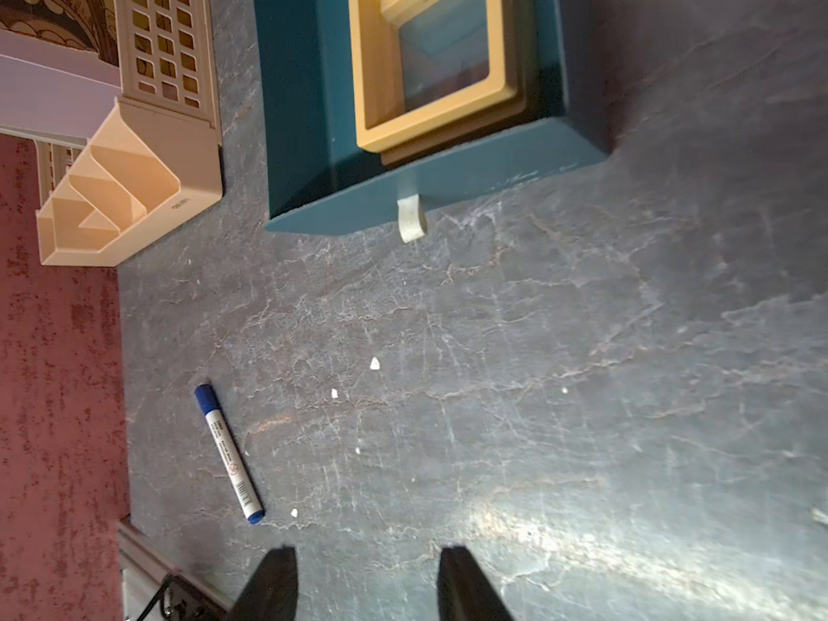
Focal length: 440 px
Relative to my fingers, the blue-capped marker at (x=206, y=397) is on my left.
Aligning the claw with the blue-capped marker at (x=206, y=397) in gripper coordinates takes 0.162 m to the left and 0.177 m down.
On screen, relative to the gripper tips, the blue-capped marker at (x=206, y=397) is higher.
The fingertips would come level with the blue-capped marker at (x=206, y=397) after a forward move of 0.311 m.
